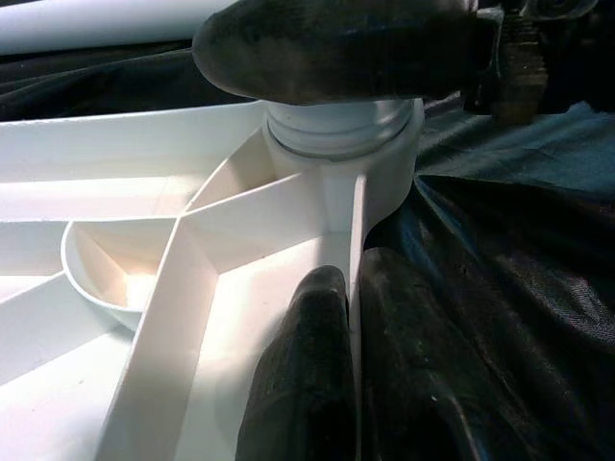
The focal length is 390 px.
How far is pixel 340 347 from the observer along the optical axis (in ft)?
0.21

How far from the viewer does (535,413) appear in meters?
0.09

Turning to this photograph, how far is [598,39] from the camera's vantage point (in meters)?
0.08

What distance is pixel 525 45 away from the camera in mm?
78

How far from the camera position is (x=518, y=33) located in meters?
0.08

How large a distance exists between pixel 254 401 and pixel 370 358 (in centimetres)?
2.1

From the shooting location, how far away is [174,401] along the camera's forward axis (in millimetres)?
104

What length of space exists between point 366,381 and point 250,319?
0.07m

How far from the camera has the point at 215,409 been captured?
107mm

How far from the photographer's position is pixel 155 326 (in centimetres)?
10.2

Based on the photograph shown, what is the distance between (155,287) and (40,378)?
2.44 inches

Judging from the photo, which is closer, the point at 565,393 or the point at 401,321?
the point at 401,321

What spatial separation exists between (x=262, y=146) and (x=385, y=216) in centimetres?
5.3

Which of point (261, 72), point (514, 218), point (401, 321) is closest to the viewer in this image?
point (401, 321)

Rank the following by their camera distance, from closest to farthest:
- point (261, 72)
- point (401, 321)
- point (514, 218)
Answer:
point (401, 321)
point (261, 72)
point (514, 218)

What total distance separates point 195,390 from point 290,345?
63 mm

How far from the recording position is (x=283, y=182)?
12.3 cm

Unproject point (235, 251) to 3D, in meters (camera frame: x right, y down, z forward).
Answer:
(-0.026, 0.008, 0.136)

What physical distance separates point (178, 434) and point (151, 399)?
0.051ft

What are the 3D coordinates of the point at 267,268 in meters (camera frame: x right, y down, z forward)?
(-0.016, 0.014, 0.139)

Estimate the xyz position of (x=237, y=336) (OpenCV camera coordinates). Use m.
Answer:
(-0.023, 0.034, 0.123)

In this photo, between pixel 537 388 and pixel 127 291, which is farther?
pixel 127 291

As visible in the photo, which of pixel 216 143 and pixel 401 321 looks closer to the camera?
pixel 401 321
